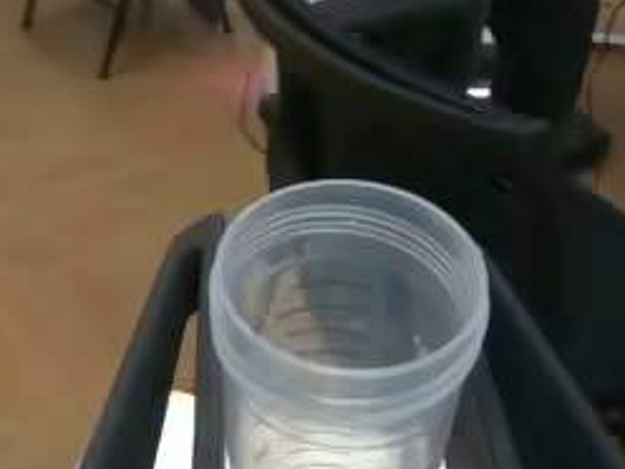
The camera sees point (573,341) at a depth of 25.2 in.
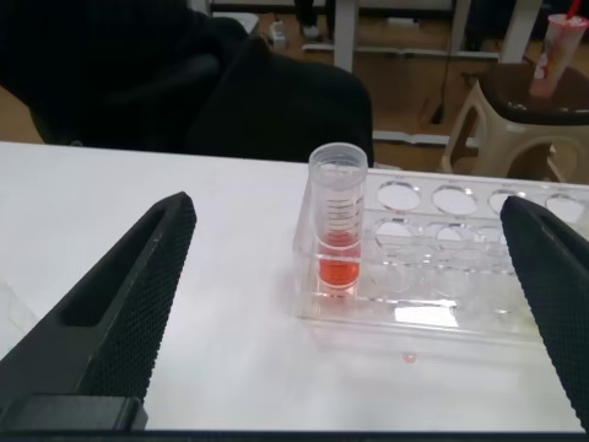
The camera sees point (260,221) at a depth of 13.7 in.
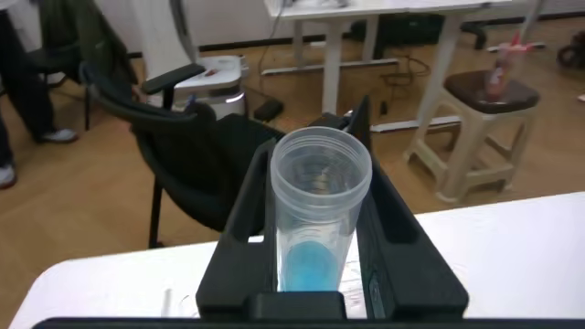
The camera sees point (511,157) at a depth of 50.7 in.
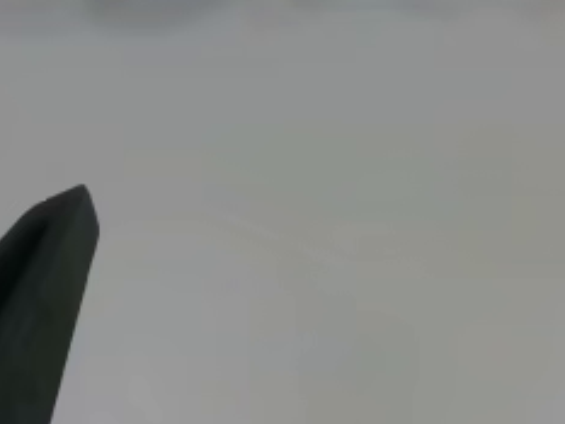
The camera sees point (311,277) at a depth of 12.1 in.
